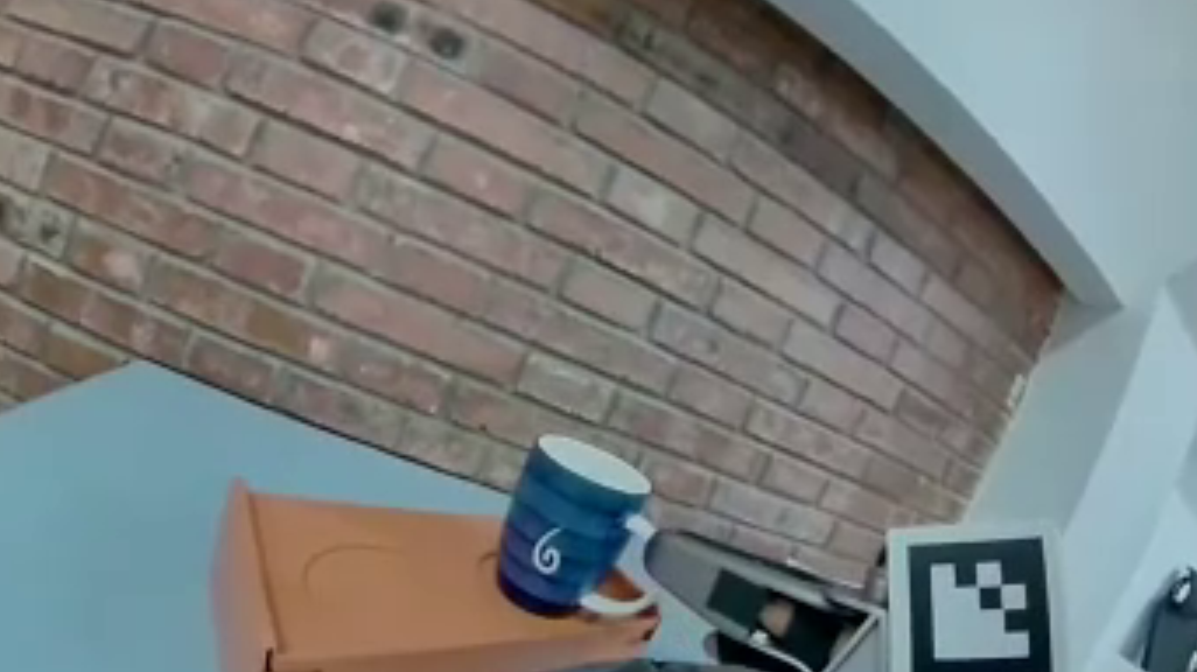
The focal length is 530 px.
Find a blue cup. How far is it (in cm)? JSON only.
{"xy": [575, 505], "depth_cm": 27.2}
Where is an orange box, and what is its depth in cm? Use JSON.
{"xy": [348, 614], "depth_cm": 21.3}
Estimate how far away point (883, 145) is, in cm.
65.2
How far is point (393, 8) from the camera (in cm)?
44.6
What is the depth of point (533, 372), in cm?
59.7
